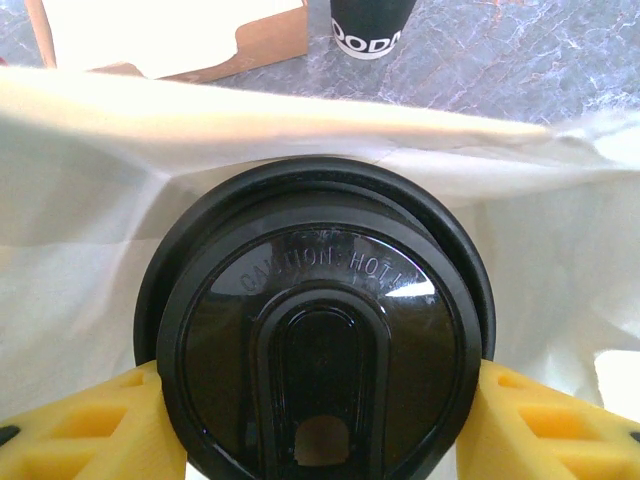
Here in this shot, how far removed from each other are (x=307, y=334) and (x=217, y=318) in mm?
18

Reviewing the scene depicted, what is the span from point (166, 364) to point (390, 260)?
0.050 metres

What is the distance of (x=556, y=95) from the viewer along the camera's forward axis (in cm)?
35.8

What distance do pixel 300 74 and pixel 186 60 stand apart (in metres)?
0.100

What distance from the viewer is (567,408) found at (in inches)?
2.79

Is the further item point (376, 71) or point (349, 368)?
point (376, 71)

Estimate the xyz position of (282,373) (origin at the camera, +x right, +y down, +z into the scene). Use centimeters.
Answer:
(-0.7, 2.7, 8.0)

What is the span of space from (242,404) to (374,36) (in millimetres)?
326

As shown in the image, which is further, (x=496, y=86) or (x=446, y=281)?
(x=496, y=86)

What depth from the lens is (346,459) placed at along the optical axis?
0.269ft

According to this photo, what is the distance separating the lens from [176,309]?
0.078 meters

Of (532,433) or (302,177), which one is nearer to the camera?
(532,433)

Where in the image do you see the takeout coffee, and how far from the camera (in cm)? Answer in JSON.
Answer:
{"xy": [320, 330], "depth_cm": 7.9}

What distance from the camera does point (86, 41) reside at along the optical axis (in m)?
0.309

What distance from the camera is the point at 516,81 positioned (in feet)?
1.181

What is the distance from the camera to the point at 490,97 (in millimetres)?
356

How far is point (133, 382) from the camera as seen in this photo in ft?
0.269

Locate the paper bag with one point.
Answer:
(110, 201)

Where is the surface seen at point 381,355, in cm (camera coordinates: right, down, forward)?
(1.4, 2.3, 8.0)
